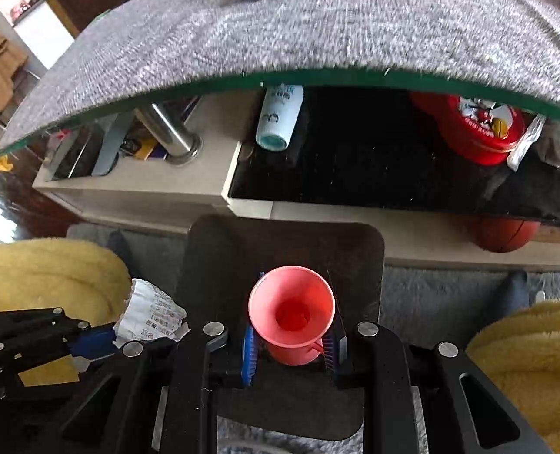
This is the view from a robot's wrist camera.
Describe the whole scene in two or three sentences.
A black gripper holds a pinkish-red cup-shaped object between its jaws, above a dark rounded panel. Behind it are a shelf with a glossy black surface holding a pale blue cylindrical container and a red round tin, and a grey fabric-like surface across the top. Yellow fuzzy material is visible at the left and right sides.
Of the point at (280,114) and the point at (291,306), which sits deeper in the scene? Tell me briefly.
The point at (280,114), it's more distant.
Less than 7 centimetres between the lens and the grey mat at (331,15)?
No
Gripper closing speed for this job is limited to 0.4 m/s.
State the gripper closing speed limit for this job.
The gripper closing speed limit is 0.4 m/s.
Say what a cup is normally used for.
Holding drinks
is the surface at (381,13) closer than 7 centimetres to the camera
No
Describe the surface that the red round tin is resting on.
It is resting on a glossy black surface.
